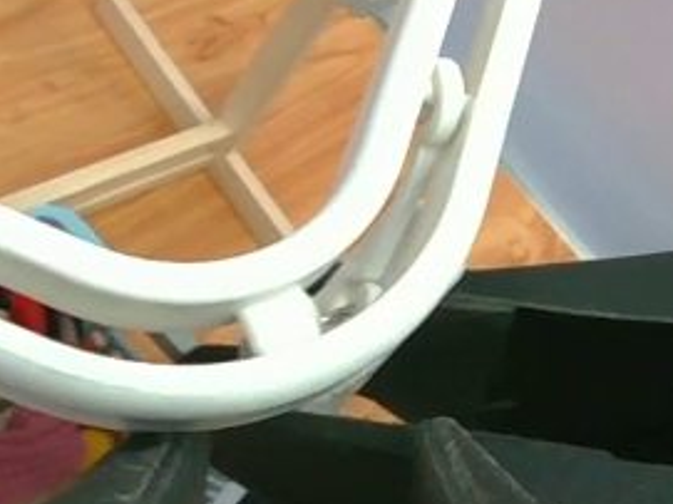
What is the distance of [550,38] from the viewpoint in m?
0.899

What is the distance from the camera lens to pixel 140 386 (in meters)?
0.123

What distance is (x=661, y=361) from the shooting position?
17.7 cm

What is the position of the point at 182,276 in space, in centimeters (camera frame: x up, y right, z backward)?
(-0.3, -1.8, -12.7)

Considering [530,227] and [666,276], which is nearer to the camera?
[666,276]

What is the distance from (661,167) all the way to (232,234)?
1.251 ft

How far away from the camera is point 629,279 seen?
0.176m

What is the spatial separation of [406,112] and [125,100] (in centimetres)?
61.2

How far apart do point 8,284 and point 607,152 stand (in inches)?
32.88

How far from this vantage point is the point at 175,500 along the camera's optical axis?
117 mm

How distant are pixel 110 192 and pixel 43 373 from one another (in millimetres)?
549

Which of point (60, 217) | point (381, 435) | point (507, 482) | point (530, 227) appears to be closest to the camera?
point (507, 482)

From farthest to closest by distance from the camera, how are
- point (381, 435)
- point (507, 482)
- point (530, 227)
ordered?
point (530, 227) > point (381, 435) > point (507, 482)

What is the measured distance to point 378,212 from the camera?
14.5cm

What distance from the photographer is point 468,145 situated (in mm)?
142

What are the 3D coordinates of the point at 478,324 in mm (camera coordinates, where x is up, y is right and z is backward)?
(-12, 23, -174)

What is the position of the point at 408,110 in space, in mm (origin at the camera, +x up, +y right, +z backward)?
(18, 9, -141)

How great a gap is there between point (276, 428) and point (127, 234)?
0.524m

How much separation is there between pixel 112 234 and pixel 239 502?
0.226 meters

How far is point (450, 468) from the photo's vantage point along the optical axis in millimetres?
117

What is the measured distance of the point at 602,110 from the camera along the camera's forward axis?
897 mm

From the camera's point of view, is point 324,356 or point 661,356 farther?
point 661,356

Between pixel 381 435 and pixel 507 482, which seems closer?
pixel 507 482
